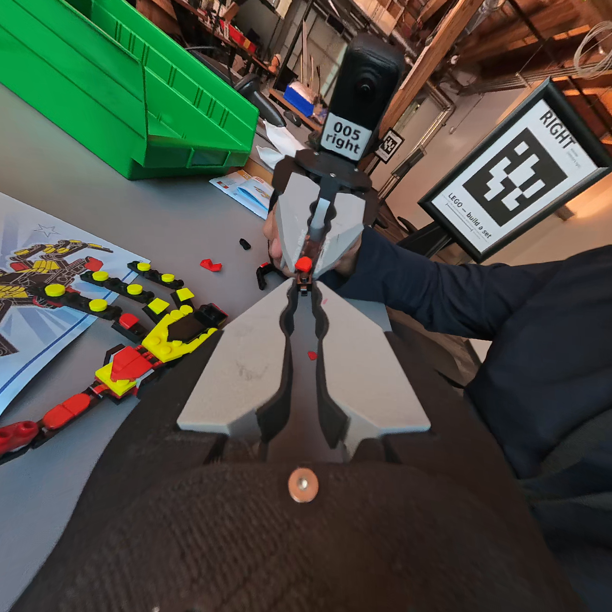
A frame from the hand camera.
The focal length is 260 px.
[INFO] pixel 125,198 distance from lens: 24 centimeters
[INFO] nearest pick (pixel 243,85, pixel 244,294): pixel 244,294
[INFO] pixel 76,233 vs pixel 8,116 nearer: pixel 76,233
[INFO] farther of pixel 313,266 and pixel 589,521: pixel 589,521
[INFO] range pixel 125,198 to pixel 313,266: 21 centimeters
